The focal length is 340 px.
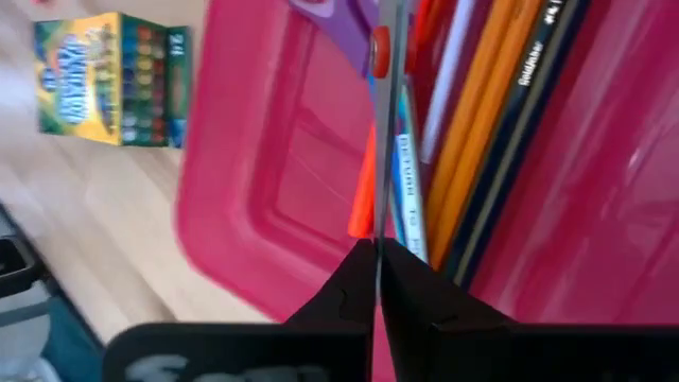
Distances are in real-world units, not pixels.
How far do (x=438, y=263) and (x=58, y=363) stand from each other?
79.5 centimetres

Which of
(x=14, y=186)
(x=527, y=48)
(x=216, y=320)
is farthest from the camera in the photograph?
(x=14, y=186)

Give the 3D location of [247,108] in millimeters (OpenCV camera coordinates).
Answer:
(-48, -42, 174)

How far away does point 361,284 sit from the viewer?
73 mm

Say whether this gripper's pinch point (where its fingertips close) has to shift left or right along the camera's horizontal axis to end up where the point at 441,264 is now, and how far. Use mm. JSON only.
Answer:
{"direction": "right", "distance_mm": 29}

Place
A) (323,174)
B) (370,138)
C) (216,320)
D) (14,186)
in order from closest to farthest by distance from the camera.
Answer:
(370,138) < (323,174) < (216,320) < (14,186)

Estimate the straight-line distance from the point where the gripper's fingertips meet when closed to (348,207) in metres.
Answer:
0.054

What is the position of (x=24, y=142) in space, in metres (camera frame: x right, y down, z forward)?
(-0.279, -0.044, 0.300)

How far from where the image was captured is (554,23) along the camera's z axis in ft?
0.358

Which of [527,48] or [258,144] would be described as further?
[258,144]

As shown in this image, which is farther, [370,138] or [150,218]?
[150,218]

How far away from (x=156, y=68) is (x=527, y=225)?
0.205m

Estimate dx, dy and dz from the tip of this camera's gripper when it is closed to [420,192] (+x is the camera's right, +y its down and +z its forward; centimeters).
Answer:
(1.9, -1.8, 2.1)

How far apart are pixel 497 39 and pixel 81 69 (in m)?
0.231

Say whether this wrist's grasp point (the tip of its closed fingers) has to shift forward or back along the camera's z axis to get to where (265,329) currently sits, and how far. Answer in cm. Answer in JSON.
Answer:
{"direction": "back", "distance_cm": 7.4}

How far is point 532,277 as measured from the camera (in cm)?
13.0

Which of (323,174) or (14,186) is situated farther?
(14,186)

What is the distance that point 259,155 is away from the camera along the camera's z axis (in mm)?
182

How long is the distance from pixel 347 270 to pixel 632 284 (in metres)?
0.105

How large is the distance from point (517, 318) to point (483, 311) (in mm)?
88

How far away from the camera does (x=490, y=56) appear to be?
0.118 meters

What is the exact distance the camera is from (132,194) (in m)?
0.240

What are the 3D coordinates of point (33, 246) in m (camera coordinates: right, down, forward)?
(-0.284, 0.050, 0.314)

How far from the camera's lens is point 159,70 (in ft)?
0.647

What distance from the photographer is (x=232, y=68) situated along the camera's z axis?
0.156 m

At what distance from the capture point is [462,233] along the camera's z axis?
0.427ft

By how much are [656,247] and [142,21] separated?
250 mm
